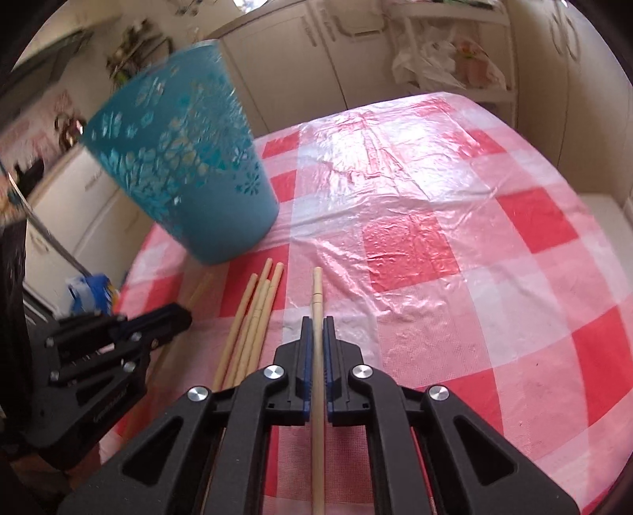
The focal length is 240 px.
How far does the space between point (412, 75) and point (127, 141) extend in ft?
2.529

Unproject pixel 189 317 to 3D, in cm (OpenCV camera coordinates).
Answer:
(-9.3, 3.8, 15.6)

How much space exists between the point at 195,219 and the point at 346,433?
162 millimetres

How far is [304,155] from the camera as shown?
0.877ft

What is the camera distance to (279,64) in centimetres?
70.1

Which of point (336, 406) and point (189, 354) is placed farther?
point (189, 354)

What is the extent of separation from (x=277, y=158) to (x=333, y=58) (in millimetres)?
739

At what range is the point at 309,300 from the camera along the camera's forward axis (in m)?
0.149

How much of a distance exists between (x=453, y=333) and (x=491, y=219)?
8.8 centimetres

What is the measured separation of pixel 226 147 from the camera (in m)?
0.141

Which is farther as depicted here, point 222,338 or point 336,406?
point 222,338

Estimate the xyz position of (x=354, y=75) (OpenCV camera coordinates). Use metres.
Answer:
(0.136, -0.715, 0.707)

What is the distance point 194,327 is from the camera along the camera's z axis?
0.166 metres

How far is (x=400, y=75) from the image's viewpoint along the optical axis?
1.799ft

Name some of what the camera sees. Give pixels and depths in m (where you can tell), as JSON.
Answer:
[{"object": "red-and-white checked tablecloth", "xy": [474, 237], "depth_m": 0.133}, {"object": "chopstick", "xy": [317, 285], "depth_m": 0.147}, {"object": "white plastic bag", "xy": [431, 59]}, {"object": "holder", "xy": [185, 158], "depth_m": 0.123}]

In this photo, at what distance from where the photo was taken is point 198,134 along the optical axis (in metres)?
0.120

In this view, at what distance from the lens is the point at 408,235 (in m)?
0.153

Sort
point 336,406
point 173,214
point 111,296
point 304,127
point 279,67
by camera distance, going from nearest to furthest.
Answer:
point 336,406
point 173,214
point 304,127
point 111,296
point 279,67
